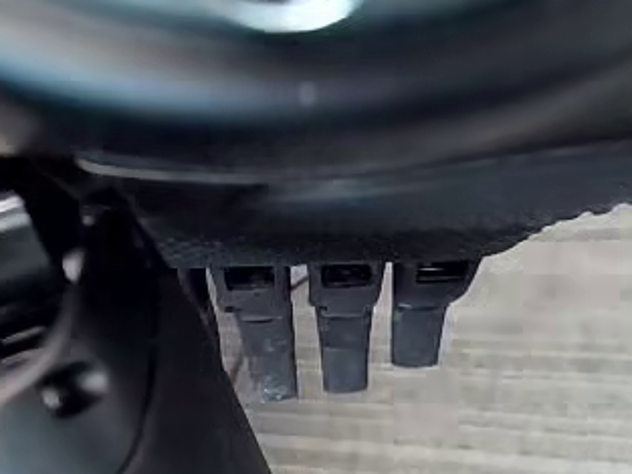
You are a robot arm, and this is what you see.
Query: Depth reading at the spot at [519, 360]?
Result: approx. 25.3 inches
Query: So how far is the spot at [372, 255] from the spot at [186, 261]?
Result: approx. 0.9 inches
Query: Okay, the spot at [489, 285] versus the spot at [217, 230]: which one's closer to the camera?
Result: the spot at [217, 230]
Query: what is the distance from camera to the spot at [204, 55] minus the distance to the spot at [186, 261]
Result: approx. -0.8 inches
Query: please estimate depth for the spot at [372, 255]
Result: approx. 2.9 inches
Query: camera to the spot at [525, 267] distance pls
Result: approx. 26.5 inches
